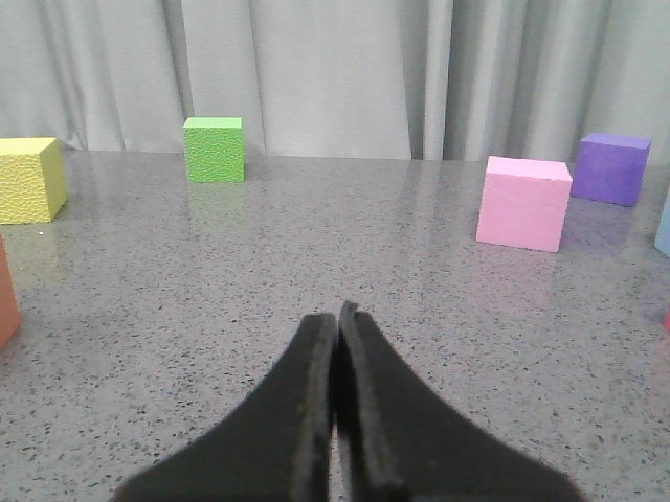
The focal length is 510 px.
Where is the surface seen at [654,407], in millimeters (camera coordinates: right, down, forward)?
(149, 84, 242)

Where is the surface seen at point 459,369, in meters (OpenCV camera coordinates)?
(0.063, 0.073, 0.265)

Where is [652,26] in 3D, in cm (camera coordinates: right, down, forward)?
(39.6, -25.2, 64.6)

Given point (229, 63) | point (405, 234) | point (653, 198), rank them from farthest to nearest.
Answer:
point (229, 63) → point (653, 198) → point (405, 234)

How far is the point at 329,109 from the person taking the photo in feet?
2.219

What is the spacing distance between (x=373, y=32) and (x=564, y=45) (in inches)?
9.50

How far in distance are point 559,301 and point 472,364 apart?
0.334 feet

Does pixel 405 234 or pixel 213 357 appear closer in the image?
pixel 213 357

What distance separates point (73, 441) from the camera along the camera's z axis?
21.4 cm

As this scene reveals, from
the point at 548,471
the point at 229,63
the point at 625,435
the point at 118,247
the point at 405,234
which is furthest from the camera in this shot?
the point at 229,63

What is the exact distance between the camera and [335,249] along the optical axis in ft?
1.324

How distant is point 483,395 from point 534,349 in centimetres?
5.5

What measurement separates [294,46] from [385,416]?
63.6 cm

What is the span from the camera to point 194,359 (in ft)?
0.876

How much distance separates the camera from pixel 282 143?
27.38 inches

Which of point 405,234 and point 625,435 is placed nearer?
point 625,435

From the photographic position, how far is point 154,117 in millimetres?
670

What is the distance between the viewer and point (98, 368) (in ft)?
0.848

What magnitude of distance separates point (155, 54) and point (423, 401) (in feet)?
2.137

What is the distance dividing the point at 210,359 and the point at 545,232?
0.276m

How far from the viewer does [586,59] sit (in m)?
0.676

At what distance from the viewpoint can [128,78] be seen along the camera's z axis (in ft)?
2.128

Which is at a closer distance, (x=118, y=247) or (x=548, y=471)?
(x=548, y=471)
